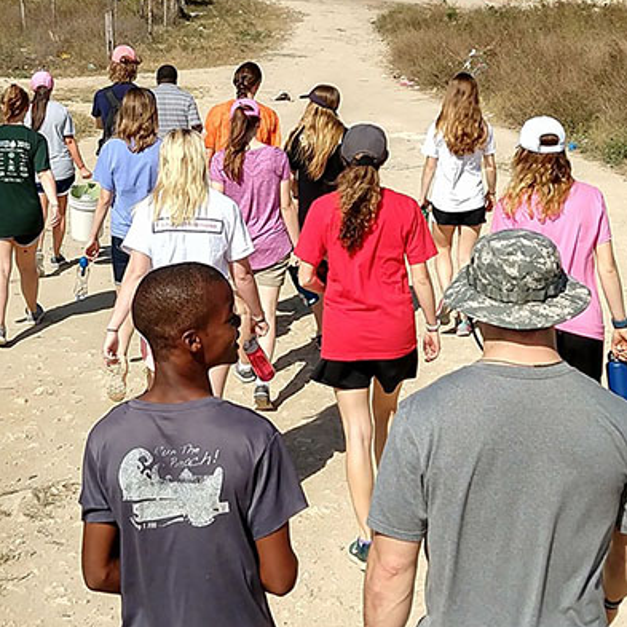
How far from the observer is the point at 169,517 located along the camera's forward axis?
2.63m

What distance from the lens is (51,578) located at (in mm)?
5261

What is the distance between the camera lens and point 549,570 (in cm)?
245

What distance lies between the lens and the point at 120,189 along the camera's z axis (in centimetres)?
703

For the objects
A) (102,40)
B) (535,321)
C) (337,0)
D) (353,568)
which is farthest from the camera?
(337,0)

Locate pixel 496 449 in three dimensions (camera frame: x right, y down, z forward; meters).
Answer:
(0.36, 0.27, 2.41)

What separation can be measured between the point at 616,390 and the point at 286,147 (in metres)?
2.93

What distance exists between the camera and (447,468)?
245 centimetres

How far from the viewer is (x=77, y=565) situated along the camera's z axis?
537 centimetres

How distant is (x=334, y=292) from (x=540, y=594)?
265 centimetres

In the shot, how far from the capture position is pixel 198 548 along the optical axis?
8.65 feet

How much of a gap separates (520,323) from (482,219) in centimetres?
554

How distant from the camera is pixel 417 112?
20098 millimetres

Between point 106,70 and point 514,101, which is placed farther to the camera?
point 106,70

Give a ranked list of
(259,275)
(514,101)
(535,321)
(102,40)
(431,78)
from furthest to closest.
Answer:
1. (102,40)
2. (431,78)
3. (514,101)
4. (259,275)
5. (535,321)

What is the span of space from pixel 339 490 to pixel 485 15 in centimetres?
2734

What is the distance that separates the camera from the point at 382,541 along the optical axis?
2.60m

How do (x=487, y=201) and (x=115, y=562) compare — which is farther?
(x=487, y=201)

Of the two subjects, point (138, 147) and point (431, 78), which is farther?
point (431, 78)

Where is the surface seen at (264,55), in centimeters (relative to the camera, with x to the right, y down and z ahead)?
(-121, -634, 2972)

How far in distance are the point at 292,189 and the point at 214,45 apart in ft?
79.9

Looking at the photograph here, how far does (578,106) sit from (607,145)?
2.34 meters

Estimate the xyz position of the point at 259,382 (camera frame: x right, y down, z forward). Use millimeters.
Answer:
(-322, 407, 7274)
